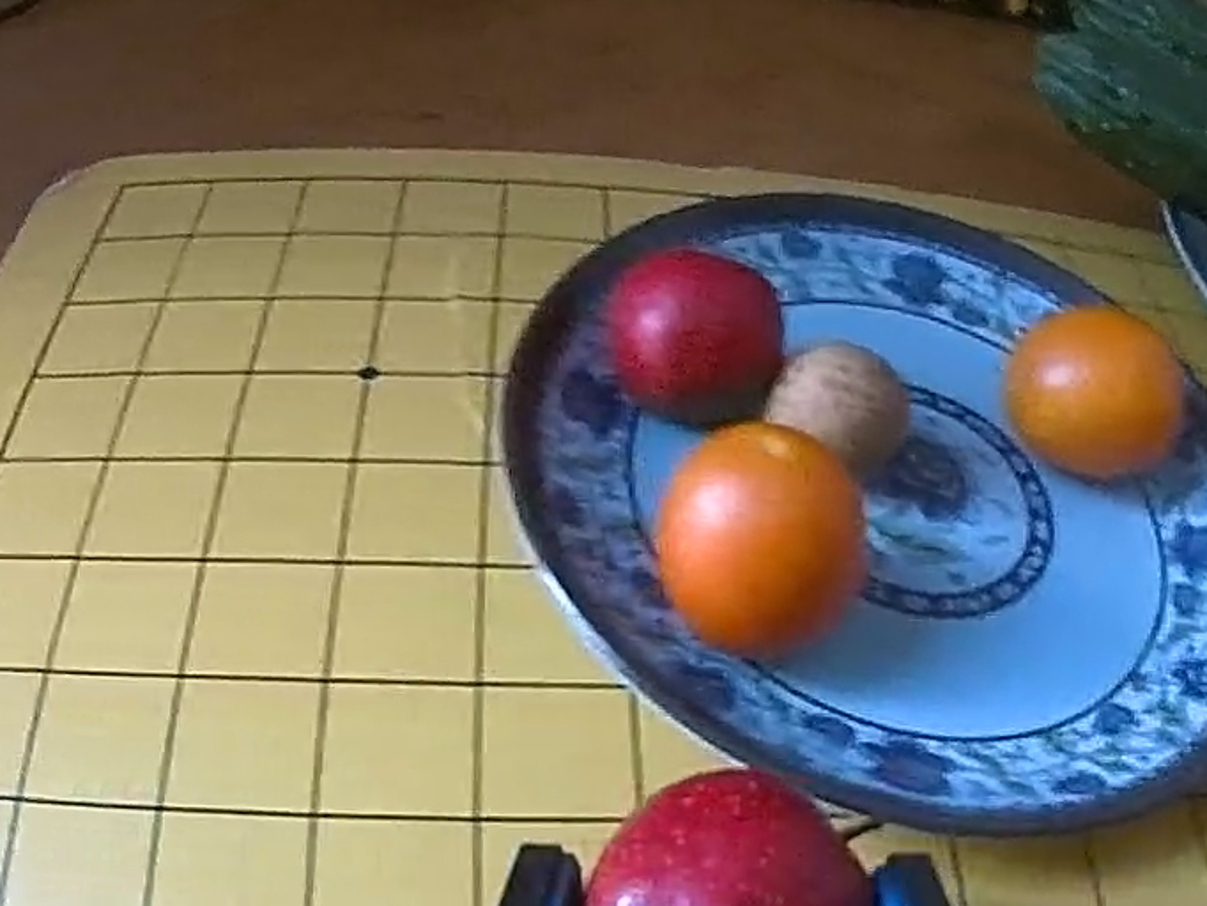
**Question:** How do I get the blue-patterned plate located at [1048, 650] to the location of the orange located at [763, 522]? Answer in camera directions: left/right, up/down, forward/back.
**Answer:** Left 51 millimeters, up 19 millimeters, back 34 millimeters.

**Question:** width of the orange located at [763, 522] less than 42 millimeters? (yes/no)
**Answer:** Yes.

